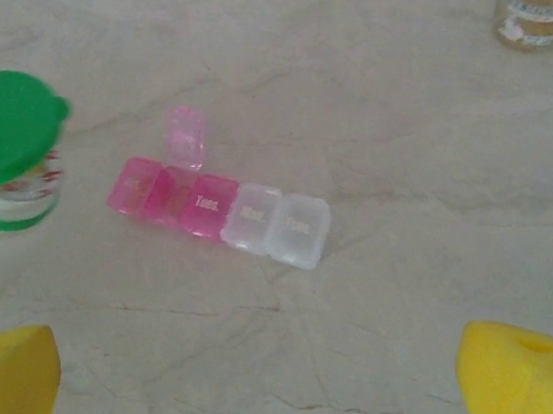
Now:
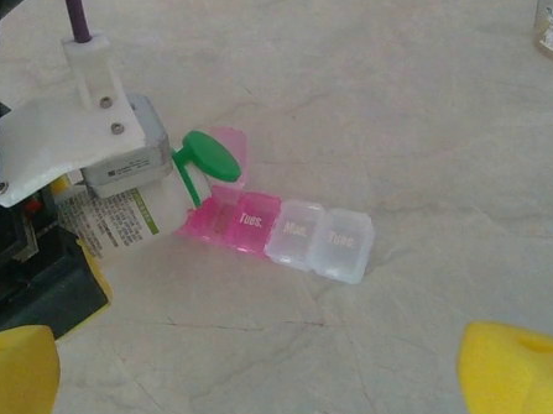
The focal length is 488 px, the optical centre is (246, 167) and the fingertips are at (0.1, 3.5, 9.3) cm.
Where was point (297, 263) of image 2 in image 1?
[254, 248]
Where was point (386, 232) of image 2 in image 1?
[343, 218]
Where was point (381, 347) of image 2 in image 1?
[335, 333]
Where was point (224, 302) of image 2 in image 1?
[178, 286]
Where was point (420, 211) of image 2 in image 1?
[376, 197]
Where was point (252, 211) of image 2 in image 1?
[209, 194]
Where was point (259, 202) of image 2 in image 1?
[216, 184]
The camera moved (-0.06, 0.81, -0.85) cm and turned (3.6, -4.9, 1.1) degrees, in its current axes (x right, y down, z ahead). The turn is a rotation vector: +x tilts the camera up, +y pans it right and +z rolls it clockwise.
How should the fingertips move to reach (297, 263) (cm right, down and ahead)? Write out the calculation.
Same point in image 1: (254, 248)
Lens distortion: small
Without the rotation = (254, 248) rotated by (-3.6, 4.9, -1.1) degrees = (298, 280)
Shift in y = 280 - 263 = 17 px
Pixels from centre = 280 - 167 = 113 px
Depth = (focal length * move down - pixels from centre * move ahead) / shift = (488 * 0.81 - 113 * (-0.85)) / 17 = (395.28 - (-96.05)) / 17 = 491.33 / 17 = 28.9 cm
Right of the camera = (x - centre x) * depth / focal length = (297 - 246) * 28.9 / 488 = 3.0 cm
Down from the camera = (y - centre y) * depth / focal length = (263 - 167) * 28.9 / 488 = 5.7 cm
From the fingertips = (right, down, depth) - fingertips = (3.0, 5.7, 28.9) - (0.1, 3.5, 9.3) = (2.9, 2.2, 19.6) cm
Would the fingertips close on that exact spot? no
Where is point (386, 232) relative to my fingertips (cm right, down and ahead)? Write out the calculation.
Same point in image 1: (343, 218)
Lens distortion: small
Without the rotation = (343, 218) rotated by (-3.6, 4.9, -1.1) degrees = (390, 248)
Shift in y = 248 - 232 = 16 px
Pixels from centre = 248 - 167 = 81 px
Depth = (focal length * move down - pixels from centre * move ahead) / shift = (488 * 0.81 - 81 * (-0.85)) / 16 = (395.28 - (-68.85)) / 16 = 464.13 / 16 = 29.0 cm
Right of the camera = (x - centre x) * depth / focal length = (386 - 246) * 29.0 / 488 = 8.3 cm
Down from the camera = (y - centre y) * depth / focal length = (232 - 167) * 29.0 / 488 = 3.9 cm
From the fingertips = (right, down, depth) - fingertips = (8.3, 3.9, 29.0) - (0.1, 3.5, 9.3) = (8.2, 0.4, 19.7) cm
Would the fingertips close on that exact spot? no
